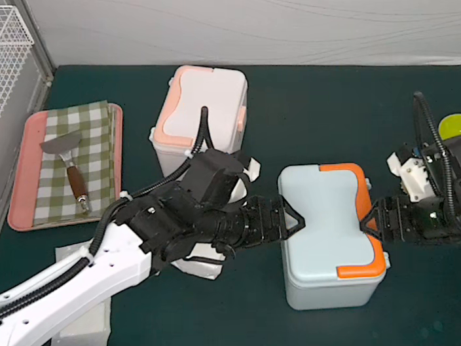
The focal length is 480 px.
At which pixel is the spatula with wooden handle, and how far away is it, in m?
(71, 142), 1.081 m
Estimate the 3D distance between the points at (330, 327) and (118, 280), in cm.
46.8
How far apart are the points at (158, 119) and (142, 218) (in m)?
0.398
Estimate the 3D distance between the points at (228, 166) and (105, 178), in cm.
50.9
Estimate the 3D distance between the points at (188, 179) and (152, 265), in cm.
11.2
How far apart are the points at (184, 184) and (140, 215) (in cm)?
6.8
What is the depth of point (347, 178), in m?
0.854
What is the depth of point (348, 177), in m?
0.856
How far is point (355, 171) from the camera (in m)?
0.859
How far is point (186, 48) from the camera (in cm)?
123.9
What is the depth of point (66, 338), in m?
0.815
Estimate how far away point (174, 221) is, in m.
0.566
